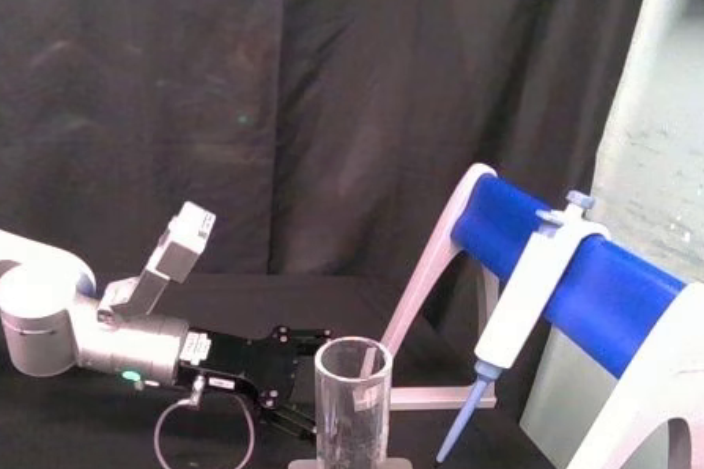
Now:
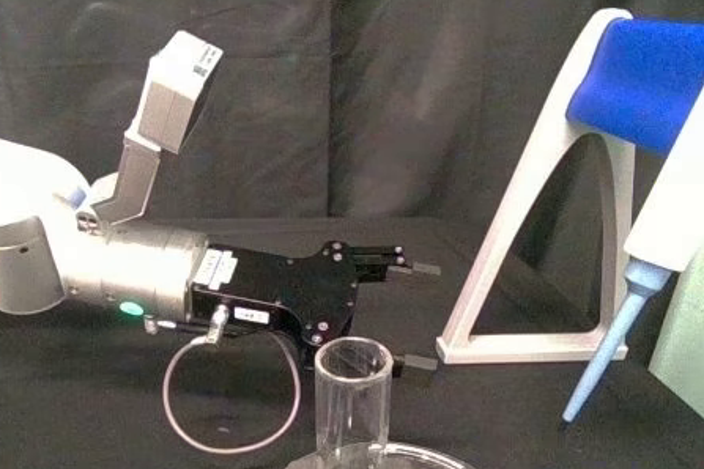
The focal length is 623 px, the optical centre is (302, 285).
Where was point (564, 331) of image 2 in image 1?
[452, 384]
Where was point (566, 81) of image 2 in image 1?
[451, 211]
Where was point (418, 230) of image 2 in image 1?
[343, 288]
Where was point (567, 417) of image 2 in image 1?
[439, 459]
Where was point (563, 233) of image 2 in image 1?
[461, 292]
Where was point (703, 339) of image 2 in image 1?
[567, 382]
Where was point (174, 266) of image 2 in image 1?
[166, 347]
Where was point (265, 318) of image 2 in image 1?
[231, 385]
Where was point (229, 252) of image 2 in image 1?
[204, 334]
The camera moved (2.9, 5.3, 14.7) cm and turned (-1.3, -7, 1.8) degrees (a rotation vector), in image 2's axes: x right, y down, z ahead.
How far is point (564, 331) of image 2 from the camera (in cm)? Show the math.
Same point in image 1: (452, 384)
Lens distortion: small
With the camera's turn undone = (452, 384) rotated by (1.3, 7, -1.8) degrees = (538, 367)
Shift in y = 367 - 331 = 36 px
Pixels from centre = 367 - 285 = 82 px
Depth = (focal length * move down - pixels from centre * move ahead) / shift = (623 * 5.3 - 82 * 14.7) / 36 = (3301.9 - 1205.4) / 36 = 2096.5 / 36 = 58.2 cm
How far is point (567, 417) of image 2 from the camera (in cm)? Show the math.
Same point in image 1: (439, 459)
Lens distortion: small
With the camera's turn undone = (439, 459) rotated by (1.3, 7, -1.8) degrees = (526, 444)
Shift in x = 526 - 567 = -41 px
Pixels from centre = 526 - 302 = 224 px
Depth = (focal length * move right - pixels from centre * move ahead) / shift = (623 * 2.9 - 224 * 14.7) / (-41) = (1806.7 - 3292.8) / (-41) = -1486.1 / (-41) = 36.2 cm
